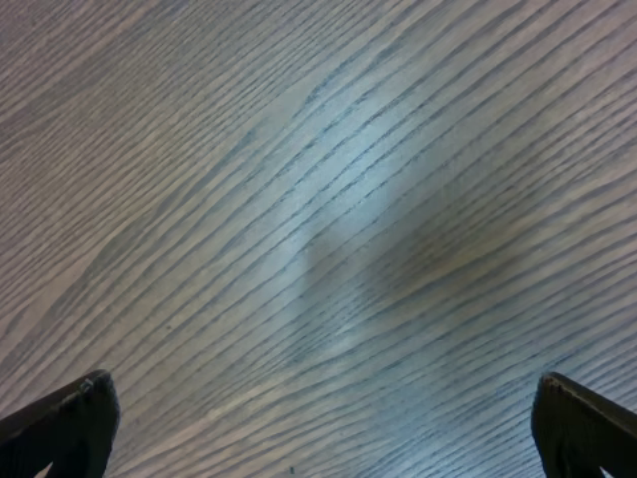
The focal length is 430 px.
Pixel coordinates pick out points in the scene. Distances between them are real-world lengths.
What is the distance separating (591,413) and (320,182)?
0.17m

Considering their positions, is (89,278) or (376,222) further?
(89,278)

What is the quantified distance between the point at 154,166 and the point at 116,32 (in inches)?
3.08

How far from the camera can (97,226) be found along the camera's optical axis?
0.26m

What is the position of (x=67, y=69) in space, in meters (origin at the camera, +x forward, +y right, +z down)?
(0.250, -0.146, -0.099)

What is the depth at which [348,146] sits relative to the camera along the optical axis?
0.739 ft

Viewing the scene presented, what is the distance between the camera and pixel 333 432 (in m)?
0.24

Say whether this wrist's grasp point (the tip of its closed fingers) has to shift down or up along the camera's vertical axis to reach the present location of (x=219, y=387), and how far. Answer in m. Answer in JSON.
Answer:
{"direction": "down", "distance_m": 0.053}

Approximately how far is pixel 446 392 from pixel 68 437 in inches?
7.72

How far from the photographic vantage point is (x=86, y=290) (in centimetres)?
26.3

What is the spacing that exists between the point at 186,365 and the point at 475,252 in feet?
0.58

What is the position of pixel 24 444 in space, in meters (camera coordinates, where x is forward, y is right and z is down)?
(0.067, -0.046, 0.032)

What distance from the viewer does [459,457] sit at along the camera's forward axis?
233mm

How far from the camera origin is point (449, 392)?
230 millimetres

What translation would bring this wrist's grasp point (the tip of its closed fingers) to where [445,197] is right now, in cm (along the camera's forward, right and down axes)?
(12.4, 6.4, -5.6)

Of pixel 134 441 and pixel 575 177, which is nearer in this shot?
pixel 575 177

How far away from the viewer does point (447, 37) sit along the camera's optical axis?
21.1cm

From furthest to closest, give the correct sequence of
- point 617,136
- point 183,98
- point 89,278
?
1. point 89,278
2. point 183,98
3. point 617,136

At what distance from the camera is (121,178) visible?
251mm

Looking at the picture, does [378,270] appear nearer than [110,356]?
Yes

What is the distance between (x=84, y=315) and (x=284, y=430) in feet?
0.46

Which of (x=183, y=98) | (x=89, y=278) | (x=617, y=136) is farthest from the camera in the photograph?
(x=89, y=278)

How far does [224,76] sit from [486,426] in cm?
23.6

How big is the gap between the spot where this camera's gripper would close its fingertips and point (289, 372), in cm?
15.7

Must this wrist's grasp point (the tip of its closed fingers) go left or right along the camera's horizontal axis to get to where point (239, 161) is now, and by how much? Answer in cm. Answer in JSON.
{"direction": "left", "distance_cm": 4.4}

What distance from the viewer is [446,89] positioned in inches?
8.41

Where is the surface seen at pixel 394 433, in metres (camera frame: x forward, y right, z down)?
(0.238, 0.043, 0.108)
